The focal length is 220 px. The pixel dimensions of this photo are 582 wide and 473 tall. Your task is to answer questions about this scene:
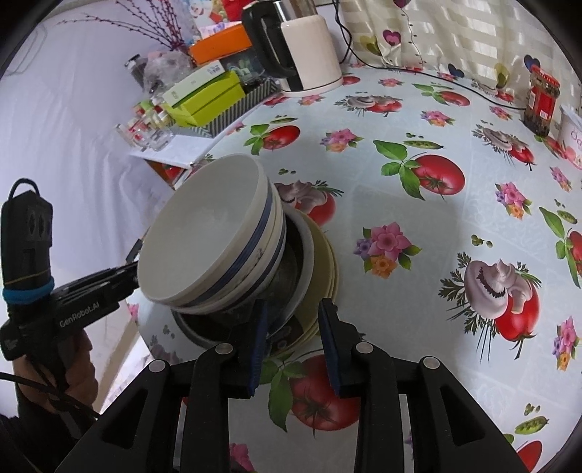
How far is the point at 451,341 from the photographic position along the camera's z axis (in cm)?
13.3

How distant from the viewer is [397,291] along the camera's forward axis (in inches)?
6.67

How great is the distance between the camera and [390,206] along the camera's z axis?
209 mm

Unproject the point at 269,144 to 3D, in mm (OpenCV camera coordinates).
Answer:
(-34, -165, 332)

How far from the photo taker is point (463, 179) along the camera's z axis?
7.56 inches

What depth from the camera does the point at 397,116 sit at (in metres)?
0.276

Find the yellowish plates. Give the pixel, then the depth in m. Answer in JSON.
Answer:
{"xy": [327, 262], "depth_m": 0.169}

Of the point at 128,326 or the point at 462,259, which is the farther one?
the point at 128,326

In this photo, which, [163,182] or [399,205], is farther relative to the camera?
[163,182]

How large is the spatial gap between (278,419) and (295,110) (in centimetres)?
46.2

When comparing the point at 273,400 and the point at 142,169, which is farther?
the point at 142,169

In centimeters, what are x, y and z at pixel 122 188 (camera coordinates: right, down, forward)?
(-80.6, -28.4, 82.7)

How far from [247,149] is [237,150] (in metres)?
0.023

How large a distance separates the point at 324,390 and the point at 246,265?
0.404 ft

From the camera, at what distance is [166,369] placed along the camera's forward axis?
6.2 centimetres

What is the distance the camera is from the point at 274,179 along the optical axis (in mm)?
285

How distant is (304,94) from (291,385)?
1.606 feet

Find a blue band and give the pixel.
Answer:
[259,231]

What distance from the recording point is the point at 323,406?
0.144 metres
